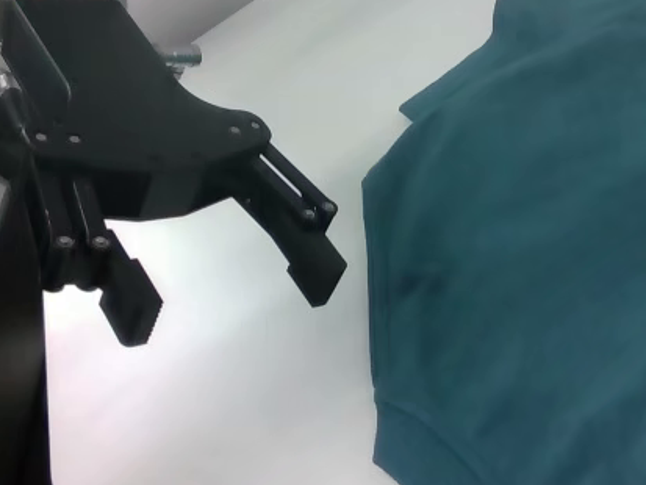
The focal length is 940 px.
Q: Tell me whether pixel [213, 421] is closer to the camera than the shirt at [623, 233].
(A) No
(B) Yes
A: (A)
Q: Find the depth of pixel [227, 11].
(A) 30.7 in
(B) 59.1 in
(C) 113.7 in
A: (A)
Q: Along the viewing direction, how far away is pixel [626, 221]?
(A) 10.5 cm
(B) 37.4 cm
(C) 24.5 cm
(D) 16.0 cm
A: (B)
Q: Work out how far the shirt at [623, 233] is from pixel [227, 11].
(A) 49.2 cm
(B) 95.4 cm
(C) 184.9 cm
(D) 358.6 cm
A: (A)
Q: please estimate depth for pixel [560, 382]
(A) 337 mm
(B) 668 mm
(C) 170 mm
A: (A)
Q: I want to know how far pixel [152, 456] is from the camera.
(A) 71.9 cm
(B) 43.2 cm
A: (B)
